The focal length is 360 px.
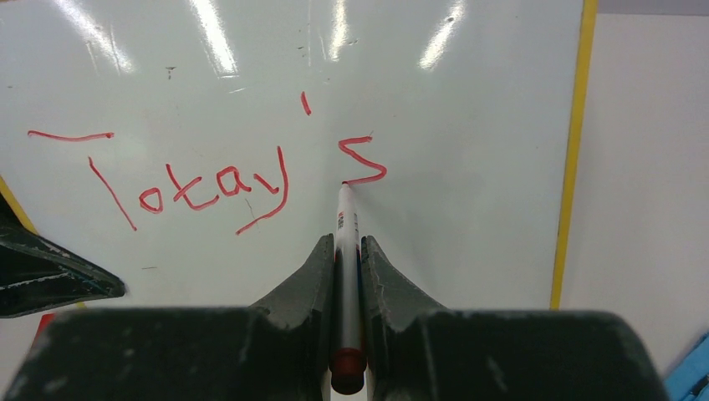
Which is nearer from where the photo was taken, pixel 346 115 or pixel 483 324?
pixel 483 324

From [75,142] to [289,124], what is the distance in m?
0.131

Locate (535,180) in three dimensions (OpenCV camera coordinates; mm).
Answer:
(105, -12, 206)

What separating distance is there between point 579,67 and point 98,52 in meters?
0.243

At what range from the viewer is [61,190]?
230 millimetres

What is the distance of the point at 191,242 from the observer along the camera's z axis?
251mm

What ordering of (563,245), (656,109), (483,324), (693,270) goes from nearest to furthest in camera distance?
1. (483,324)
2. (563,245)
3. (693,270)
4. (656,109)

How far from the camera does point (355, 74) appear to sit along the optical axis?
0.183m

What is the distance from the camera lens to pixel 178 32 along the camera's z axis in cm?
17.9

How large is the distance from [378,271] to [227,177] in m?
0.149

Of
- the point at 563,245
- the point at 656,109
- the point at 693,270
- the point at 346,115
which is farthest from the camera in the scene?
the point at 656,109

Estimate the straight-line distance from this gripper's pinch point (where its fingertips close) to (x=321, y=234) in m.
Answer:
0.091

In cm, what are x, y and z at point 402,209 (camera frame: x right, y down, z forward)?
(3.1, 0.5, 22.4)

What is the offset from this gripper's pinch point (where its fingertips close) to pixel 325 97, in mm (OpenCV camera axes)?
(-13, -72, 41)

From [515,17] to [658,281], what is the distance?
0.277 meters

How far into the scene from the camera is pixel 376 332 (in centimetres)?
6.8

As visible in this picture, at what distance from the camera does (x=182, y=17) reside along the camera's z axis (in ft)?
0.574

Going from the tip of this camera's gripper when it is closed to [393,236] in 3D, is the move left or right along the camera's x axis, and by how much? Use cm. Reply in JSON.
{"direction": "right", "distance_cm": 2.8}

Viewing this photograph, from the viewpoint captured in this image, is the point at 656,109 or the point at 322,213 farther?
the point at 656,109

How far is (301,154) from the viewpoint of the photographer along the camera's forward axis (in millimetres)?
209

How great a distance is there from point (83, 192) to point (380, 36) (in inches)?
8.21

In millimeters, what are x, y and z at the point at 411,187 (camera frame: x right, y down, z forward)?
(35, -8, 215)

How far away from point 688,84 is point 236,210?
46.6 centimetres

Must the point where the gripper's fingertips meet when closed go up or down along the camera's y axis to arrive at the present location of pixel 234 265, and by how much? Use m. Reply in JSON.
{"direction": "down", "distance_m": 0.029}

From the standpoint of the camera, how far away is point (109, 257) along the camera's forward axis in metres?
0.257

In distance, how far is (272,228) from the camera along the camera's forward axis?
23.9 centimetres

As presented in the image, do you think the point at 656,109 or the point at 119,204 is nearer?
the point at 119,204
